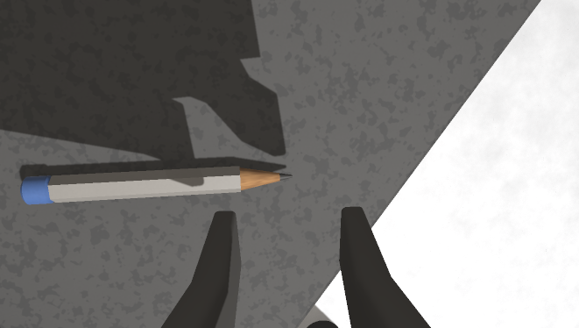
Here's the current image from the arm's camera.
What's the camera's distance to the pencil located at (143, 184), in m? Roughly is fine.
0.14 m
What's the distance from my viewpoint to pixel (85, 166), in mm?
147 mm
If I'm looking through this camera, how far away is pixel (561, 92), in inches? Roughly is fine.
36 in
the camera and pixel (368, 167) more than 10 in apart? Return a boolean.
false
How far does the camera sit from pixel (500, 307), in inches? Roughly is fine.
39 in
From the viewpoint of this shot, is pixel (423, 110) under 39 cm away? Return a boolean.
true
